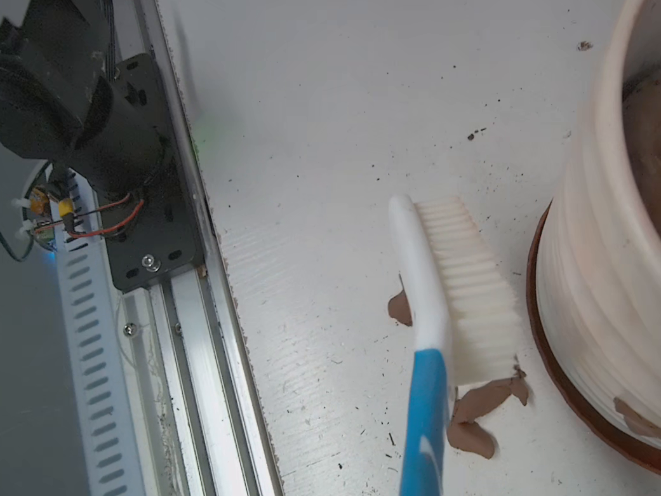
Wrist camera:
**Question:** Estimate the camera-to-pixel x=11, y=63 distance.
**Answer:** Pixel x=11, y=63 sits about 24.6cm away.

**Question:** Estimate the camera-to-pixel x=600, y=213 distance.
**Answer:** Pixel x=600, y=213 sits about 12.8cm away.

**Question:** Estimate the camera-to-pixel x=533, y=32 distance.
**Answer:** Pixel x=533, y=32 sits about 34.3cm away.

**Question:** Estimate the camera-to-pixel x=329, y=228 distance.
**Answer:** Pixel x=329, y=228 sits about 32.7cm away.

